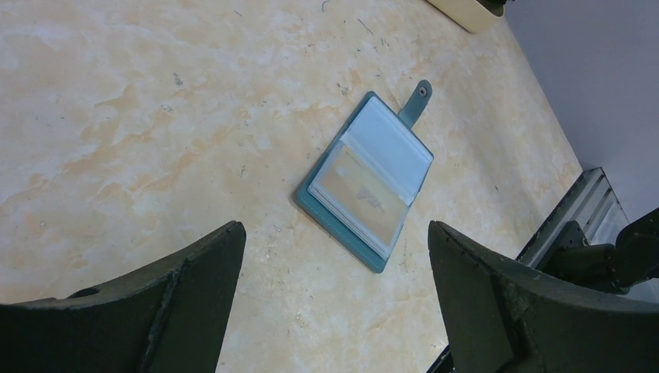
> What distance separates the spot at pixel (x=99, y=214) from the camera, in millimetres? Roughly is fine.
Roughly 200 mm.
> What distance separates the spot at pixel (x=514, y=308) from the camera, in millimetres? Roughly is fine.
Roughly 78 mm.
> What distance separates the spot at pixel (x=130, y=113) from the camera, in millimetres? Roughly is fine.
Roughly 224 mm.
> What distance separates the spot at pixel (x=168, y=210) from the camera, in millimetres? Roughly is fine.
Roughly 221 mm.
